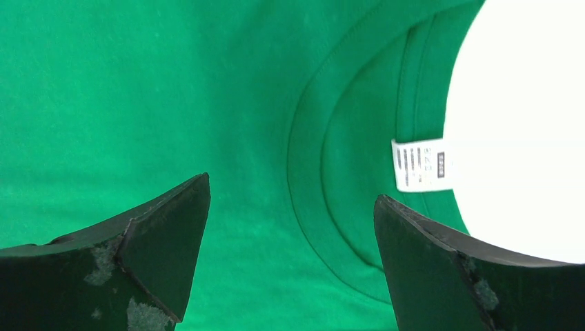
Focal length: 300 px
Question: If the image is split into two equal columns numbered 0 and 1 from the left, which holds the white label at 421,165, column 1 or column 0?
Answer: column 1

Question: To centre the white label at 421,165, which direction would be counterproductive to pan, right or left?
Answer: left

